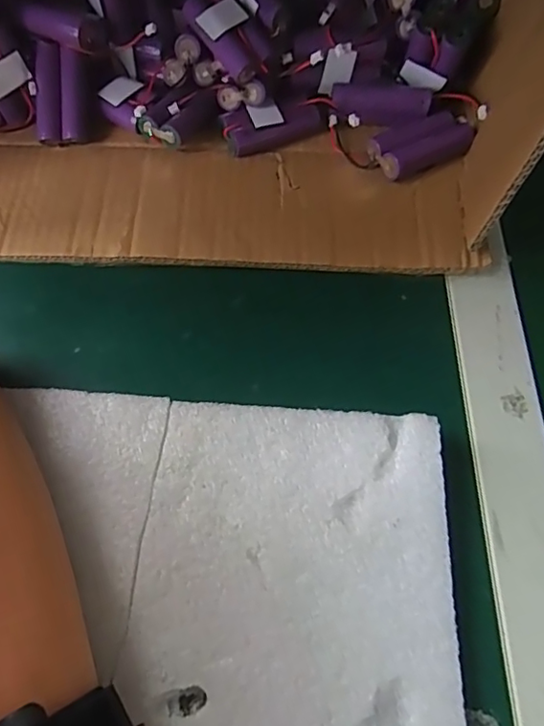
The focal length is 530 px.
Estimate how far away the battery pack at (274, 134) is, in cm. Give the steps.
Edges: (225, 136), (321, 116)
Physical size ≈ 7.0 cm
Size in the image = √((321 - 225)² + (136 - 116)²) = 98 px
Distance from the camera = focal length · physical size / size in the image = 530 · 7.0 / 98 = 37.9 cm
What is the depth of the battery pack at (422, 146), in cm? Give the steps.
Edges: (377, 163), (473, 125)
Physical size ≈ 7.1 cm
Size in the image = √((473 - 377)² + (163 - 125)²) = 103 px
Distance from the camera = focal length · physical size / size in the image = 530 · 7.1 / 103 = 36.5 cm
